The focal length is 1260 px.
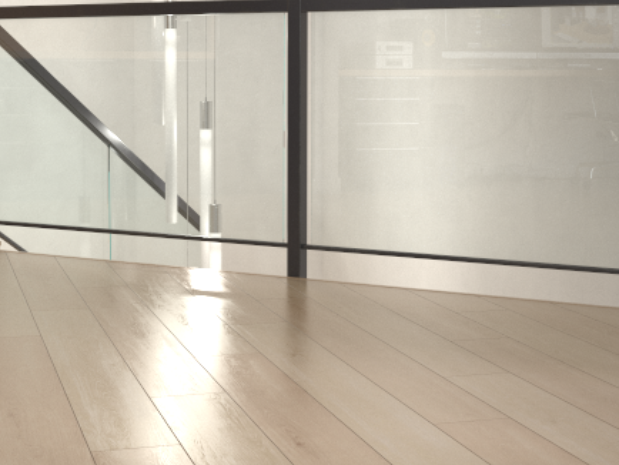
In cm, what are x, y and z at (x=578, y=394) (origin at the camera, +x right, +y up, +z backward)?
(62, -37, -296)

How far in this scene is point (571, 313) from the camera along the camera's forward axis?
3.93m

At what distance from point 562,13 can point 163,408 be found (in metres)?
1.99

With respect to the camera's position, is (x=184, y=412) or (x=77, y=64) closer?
(x=184, y=412)

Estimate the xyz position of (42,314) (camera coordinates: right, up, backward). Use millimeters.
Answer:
(-816, -249, -3868)

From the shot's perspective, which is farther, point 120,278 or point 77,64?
point 77,64

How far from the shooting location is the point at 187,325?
3.71 m

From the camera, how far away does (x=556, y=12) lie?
403cm

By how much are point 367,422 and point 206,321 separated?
115 centimetres

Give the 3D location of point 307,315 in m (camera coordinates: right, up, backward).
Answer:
(-0.01, -0.25, -3.87)

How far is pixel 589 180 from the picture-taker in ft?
13.3

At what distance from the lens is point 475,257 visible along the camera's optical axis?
14.0 feet

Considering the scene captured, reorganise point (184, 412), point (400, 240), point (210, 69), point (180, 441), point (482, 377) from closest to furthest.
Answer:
point (180, 441)
point (184, 412)
point (482, 377)
point (400, 240)
point (210, 69)

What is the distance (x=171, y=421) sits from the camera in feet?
8.91

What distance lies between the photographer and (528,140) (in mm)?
4131

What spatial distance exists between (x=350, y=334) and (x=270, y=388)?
65cm

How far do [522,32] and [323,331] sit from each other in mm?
1231

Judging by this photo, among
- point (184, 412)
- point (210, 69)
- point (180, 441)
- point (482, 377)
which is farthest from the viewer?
point (210, 69)

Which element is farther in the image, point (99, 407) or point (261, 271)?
point (261, 271)

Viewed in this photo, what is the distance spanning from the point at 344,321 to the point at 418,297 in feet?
1.58

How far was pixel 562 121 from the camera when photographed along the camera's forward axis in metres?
4.07

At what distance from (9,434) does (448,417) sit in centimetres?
93

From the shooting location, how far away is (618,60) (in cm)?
396
